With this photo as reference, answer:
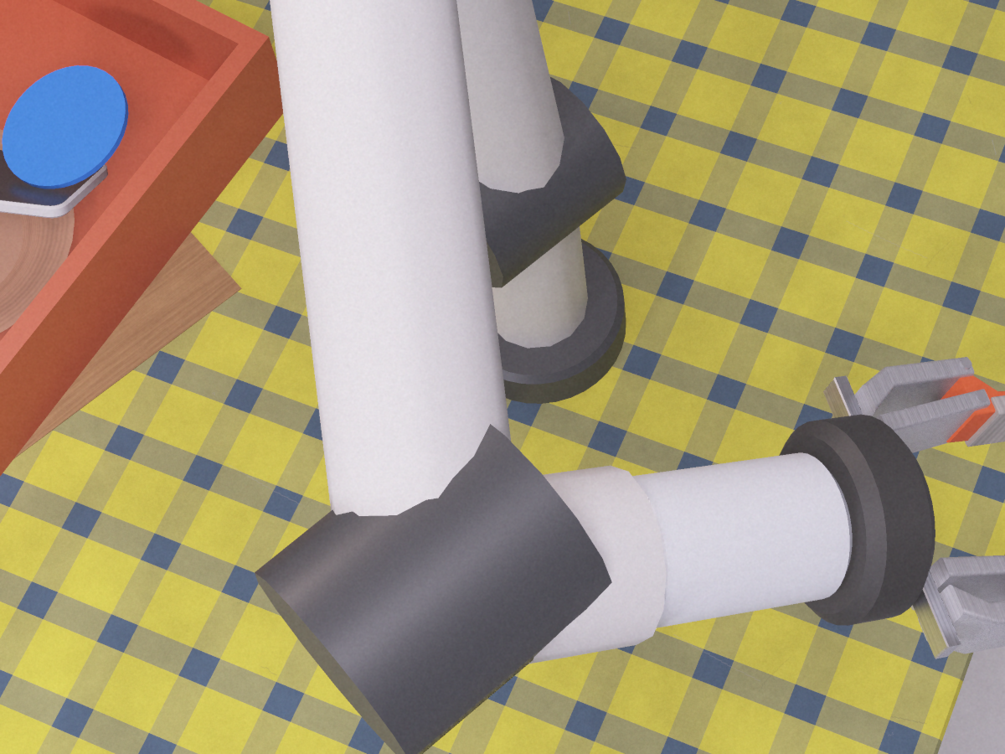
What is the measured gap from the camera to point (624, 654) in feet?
3.774

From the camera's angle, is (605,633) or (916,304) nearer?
(605,633)

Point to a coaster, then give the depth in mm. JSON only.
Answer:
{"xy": [64, 126], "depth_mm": 1264}

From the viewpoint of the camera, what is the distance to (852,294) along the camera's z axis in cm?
123.7

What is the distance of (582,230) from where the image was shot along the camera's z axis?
1274 millimetres

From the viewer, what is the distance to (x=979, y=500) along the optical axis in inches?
46.10

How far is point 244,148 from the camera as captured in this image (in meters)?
1.310

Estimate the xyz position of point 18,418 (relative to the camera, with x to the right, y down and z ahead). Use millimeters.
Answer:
(-292, 25, 1222)

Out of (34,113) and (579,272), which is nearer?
(579,272)

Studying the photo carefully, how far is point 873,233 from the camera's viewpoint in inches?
49.36

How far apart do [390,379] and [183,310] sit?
65.6cm

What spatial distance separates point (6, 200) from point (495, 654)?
0.701 metres

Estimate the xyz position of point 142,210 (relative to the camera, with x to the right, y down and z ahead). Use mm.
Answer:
(-219, -101, 1234)

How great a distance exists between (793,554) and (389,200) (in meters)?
0.185

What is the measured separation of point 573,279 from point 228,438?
240 mm

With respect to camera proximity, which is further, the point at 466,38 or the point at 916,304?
the point at 916,304

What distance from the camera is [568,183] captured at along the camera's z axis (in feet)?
3.476

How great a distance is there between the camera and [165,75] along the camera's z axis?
1.351 m
